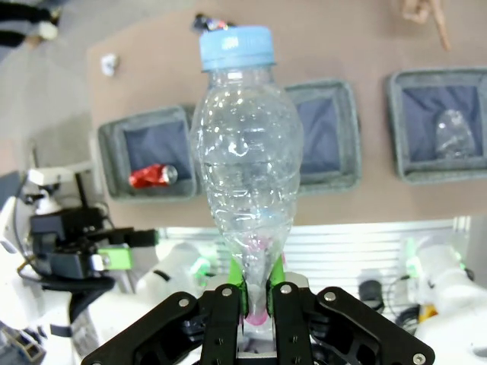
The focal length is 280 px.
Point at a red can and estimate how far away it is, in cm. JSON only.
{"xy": [156, 175], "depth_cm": 68.7}
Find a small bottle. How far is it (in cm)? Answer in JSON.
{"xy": [247, 127], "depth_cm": 9.6}
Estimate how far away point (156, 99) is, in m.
0.688
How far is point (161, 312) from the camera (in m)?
0.095
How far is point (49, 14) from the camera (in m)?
1.748
